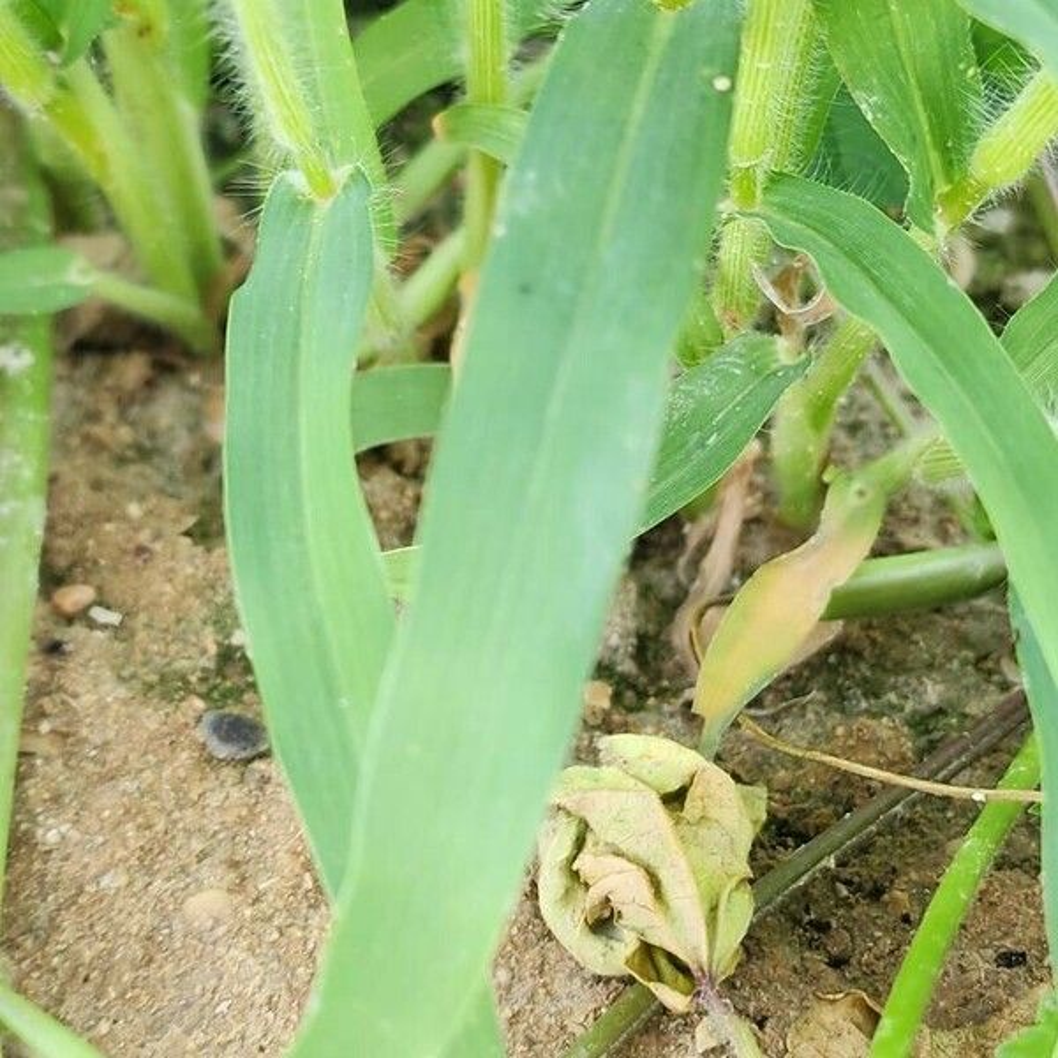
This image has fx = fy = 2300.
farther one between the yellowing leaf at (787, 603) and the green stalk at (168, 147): The green stalk
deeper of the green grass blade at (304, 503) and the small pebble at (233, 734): The small pebble
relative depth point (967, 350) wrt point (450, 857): 1.2 inches
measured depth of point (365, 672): 8.1 inches
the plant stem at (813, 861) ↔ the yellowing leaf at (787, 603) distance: 1.1 inches
